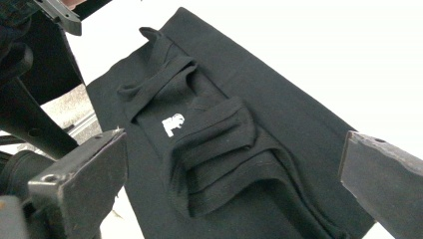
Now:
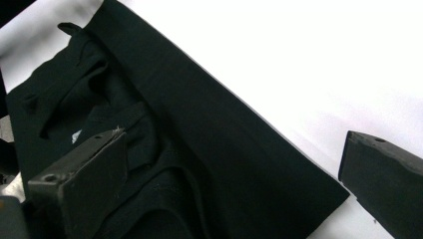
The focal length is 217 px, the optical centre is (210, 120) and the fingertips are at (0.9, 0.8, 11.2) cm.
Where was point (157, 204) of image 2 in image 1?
[267, 175]
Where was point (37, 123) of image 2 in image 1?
[131, 110]
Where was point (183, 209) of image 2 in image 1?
[288, 180]
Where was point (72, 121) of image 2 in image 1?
[159, 110]
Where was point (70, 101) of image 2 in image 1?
[165, 92]
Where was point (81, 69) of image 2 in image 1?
[173, 67]
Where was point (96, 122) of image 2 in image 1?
[201, 110]
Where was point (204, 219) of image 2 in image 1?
[302, 190]
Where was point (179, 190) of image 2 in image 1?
[280, 166]
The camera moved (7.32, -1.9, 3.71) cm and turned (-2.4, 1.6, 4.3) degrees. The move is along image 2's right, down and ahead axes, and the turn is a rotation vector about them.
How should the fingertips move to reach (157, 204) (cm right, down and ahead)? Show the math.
In image 1: (267, 175)
Lens distortion: small
Without the rotation = (267, 175) rotated by (2.4, -1.6, -4.3) degrees = (264, 161)
Disparity in x = 264 - 157 = 107 px
Pixels from centre = 264 - 210 = 54 px
Depth = (focal length * move right - pixels from centre * move ahead) / disparity = (217 * 7.32 - 54 * 3.71) / 107 = (1588.44 - 200.34) / 107 = 1388.1 / 107 = 13.0 cm
Right of the camera = (x - centre x) * depth / focal length = (157 - 210) * 13.0 / 217 = -3.2 cm
Down from the camera = (y - centre y) * depth / focal length = (204 - 120) * 13.0 / 217 = 5.0 cm
From the fingertips = (right, down, depth) - fingertips = (-3.2, 5.0, 13.0) - (0.9, 0.8, 11.2) = (-4.1, 4.2, 1.8) cm
Between the fingers? no
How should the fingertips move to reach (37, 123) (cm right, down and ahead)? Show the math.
In image 1: (131, 110)
Lens distortion: small
Without the rotation = (131, 110) rotated by (2.4, -1.6, -4.3) degrees = (123, 107)
Disparity in x = 123 - 37 = 86 px
Pixels from centre = 123 - 210 = -87 px
Depth = (focal length * move right - pixels from centre * move ahead) / disparity = (217 * 7.32 - (-87) * 3.71) / 86 = (1588.44 - (-322.77)) / 86 = 1911.21 / 86 = 22.2 cm
Right of the camera ~ -17.9 cm
Down from the camera ~ 0.4 cm
From the fingertips = (right, down, depth) - fingertips = (-17.9, 0.4, 22.2) - (0.9, 0.8, 11.2) = (-18.8, -0.4, 11.0) cm
Between the fingers? no
